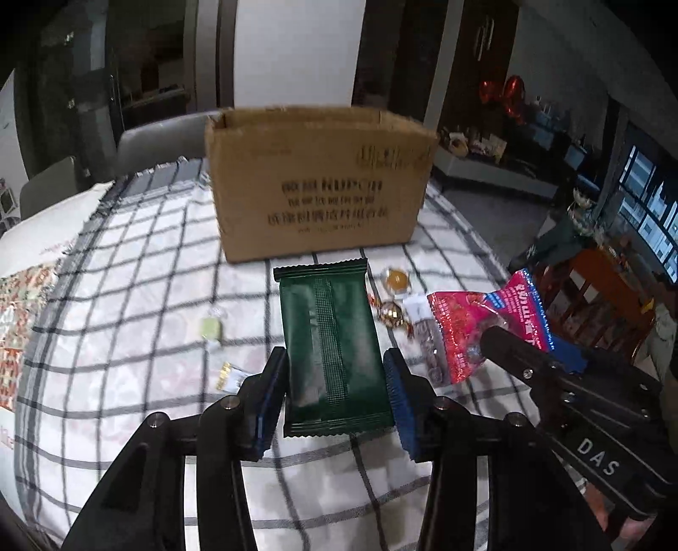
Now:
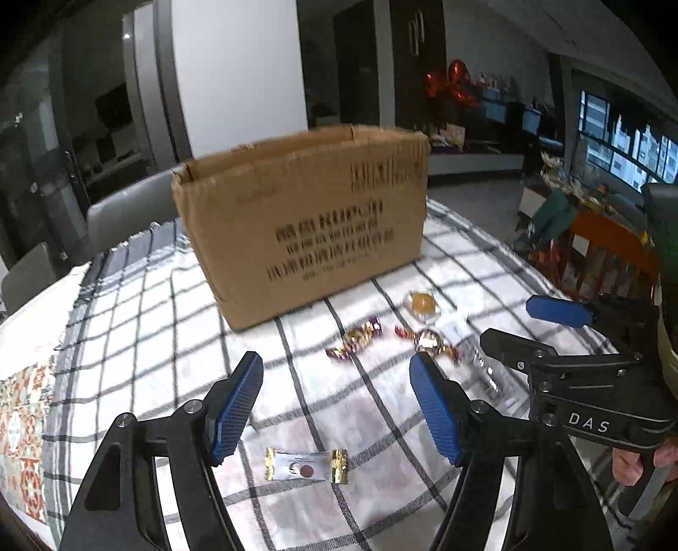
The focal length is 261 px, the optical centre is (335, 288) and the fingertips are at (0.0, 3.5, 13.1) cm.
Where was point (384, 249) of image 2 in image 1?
[376, 225]
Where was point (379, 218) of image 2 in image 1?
[376, 196]
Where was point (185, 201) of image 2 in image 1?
[214, 144]
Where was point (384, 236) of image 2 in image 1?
[378, 213]
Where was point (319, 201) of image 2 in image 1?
[325, 168]
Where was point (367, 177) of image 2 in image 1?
[372, 158]
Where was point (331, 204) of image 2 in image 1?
[335, 173]
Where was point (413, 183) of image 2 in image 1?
[414, 173]
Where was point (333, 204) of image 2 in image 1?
[337, 173]
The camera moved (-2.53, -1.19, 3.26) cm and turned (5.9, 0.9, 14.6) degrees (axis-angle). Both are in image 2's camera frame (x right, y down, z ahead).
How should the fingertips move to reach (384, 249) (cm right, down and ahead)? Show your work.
Match in image 1: (376, 225)
Lens distortion: small
Corrected for the turn = (376, 225) rotated by (-5.9, -0.9, -14.6) degrees = (358, 245)
Disparity in x = 358 - 384 = -26 px
Pixels from centre = 358 - 335 = 23 px
Depth = (focal length * move right - pixels from centre * move ahead) / disparity = (261 * (-2.53) - 23 * 3.26) / (-26) = (-660.33 - 74.98) / (-26) = -735.31 / (-26) = 28.3 cm
Right of the camera = (x - centre x) * depth / focal length = (384 - 335) * 28.3 / 261 = 5.3 cm
Down from the camera = (y - centre y) * depth / focal length = (249 - 288) * 28.3 / 261 = -4.2 cm
Offset = (right, down, depth) - fingertips = (5.3, -4.2, 28.3) - (0.0, 3.5, 13.1) = (5.3, -7.7, 15.2) cm
Between the fingers? no
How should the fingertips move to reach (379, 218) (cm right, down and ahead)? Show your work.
Match in image 1: (376, 196)
Lens distortion: small
Corrected for the turn = (376, 196) rotated by (-5.9, -0.9, -14.6) degrees = (350, 219)
Disparity in x = 350 - 379 = -29 px
Pixels from centre = 350 - 335 = 15 px
Depth = (focal length * move right - pixels from centre * move ahead) / disparity = (261 * (-2.53) - 15 * 3.26) / (-29) = (-660.33 - 48.9) / (-29) = -709.23 / (-29) = 24.5 cm
Right of the camera: about 4.2 cm
Down from the camera: about -6.7 cm
Offset = (right, down, depth) - fingertips = (4.2, -6.7, 24.5) - (0.0, 3.5, 13.1) = (4.2, -10.2, 11.4) cm
Between the fingers? no
